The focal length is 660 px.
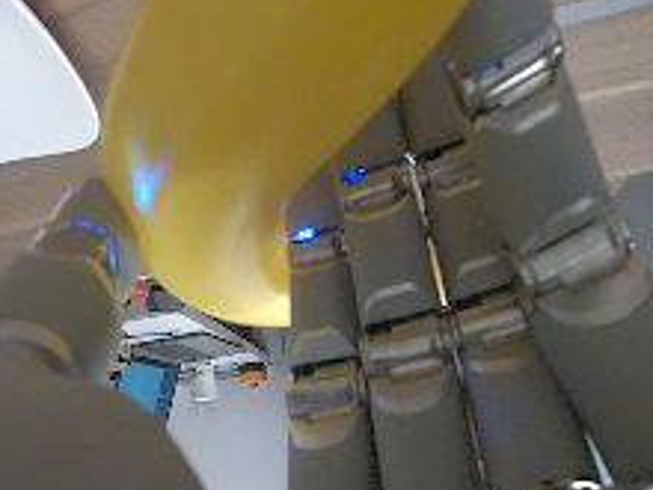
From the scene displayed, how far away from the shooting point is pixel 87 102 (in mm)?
328

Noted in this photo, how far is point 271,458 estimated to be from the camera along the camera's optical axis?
7.591 feet

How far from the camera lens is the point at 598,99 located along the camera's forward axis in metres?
0.48

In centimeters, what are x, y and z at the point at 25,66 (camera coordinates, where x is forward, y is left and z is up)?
(30.7, 13.8, 7.3)

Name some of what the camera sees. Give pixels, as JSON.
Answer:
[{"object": "banana", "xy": [319, 19]}]

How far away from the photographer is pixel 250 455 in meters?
2.34

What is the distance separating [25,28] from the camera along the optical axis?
285 millimetres

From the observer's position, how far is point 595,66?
43.7cm

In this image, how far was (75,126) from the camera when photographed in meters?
0.35

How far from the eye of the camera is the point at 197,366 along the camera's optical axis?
2.19 meters
